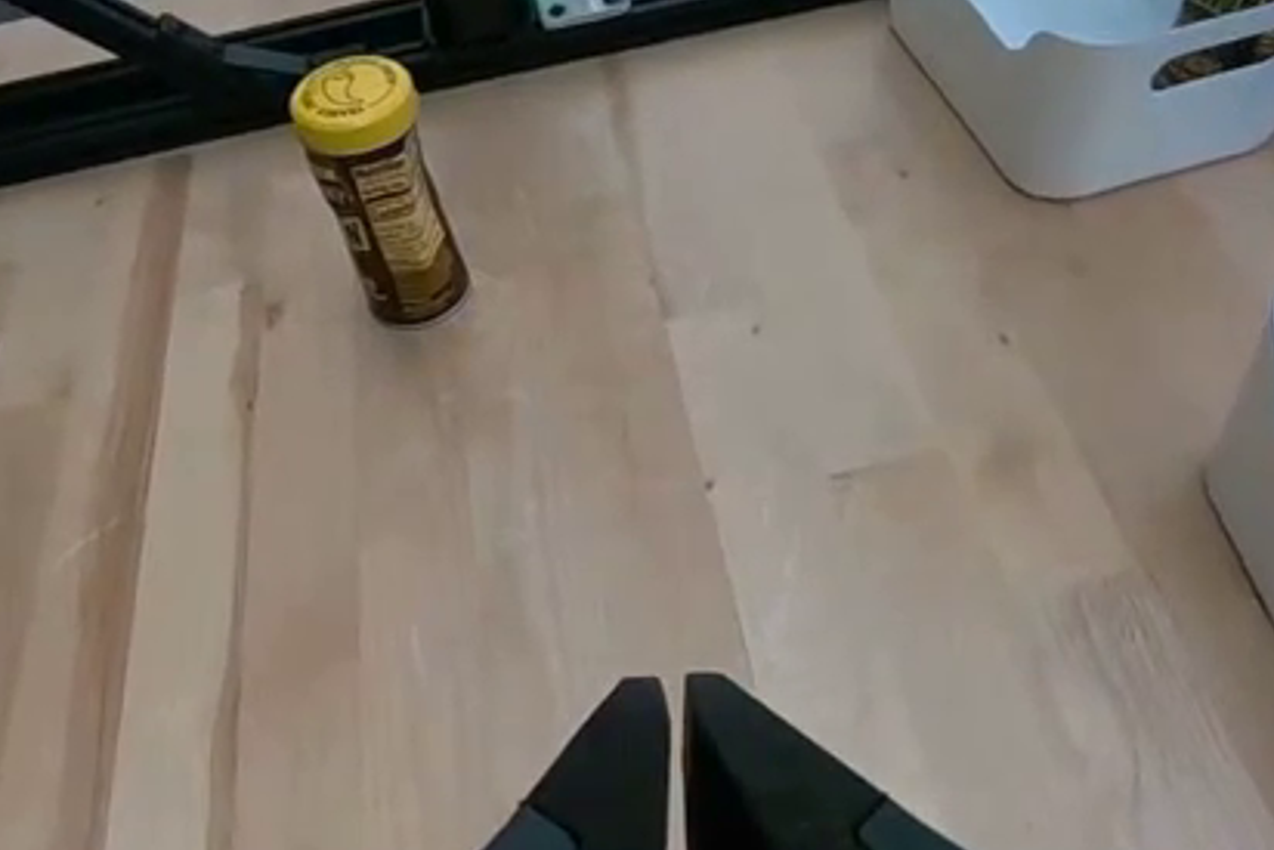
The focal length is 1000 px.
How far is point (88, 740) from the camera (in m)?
0.37
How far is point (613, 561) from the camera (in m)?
0.38
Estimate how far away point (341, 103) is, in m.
0.38
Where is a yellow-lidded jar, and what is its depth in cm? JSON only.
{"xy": [354, 106], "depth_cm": 38.2}
